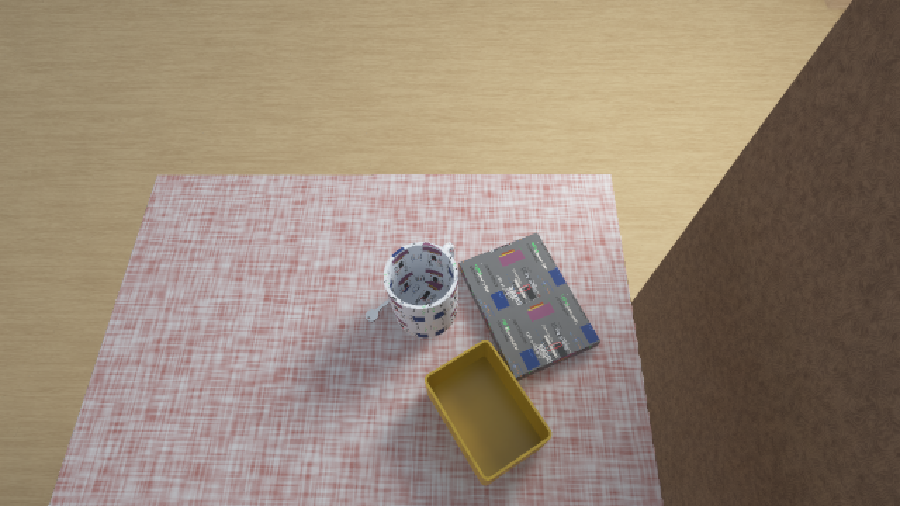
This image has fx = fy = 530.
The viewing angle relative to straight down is 28 deg.
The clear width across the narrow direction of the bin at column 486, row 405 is 10 centimetres.
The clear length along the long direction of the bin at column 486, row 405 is 14 centimetres.
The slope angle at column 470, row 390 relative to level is 0 deg.
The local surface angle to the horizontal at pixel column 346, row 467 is 0 deg.
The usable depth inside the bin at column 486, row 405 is 7 centimetres.
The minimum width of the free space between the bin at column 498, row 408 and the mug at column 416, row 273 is 6 centimetres.
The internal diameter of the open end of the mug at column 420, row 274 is 9 centimetres.
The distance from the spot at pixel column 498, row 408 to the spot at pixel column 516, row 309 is 14 centimetres.
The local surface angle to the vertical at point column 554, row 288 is 90 deg.
